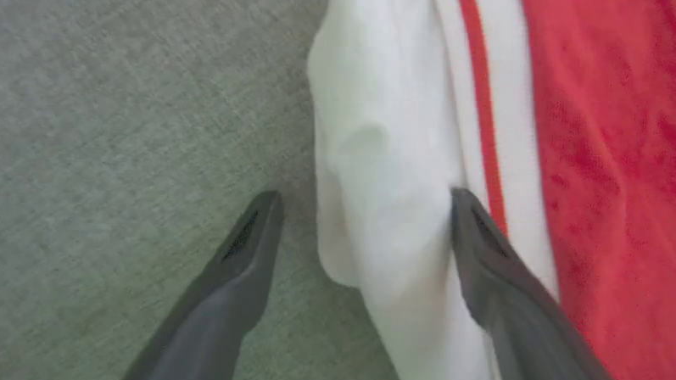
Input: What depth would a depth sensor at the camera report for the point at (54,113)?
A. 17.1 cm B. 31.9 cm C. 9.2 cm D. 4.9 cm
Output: C. 9.2 cm
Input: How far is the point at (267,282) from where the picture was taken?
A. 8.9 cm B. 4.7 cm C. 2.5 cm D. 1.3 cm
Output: A. 8.9 cm
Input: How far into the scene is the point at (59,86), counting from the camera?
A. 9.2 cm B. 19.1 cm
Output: A. 9.2 cm
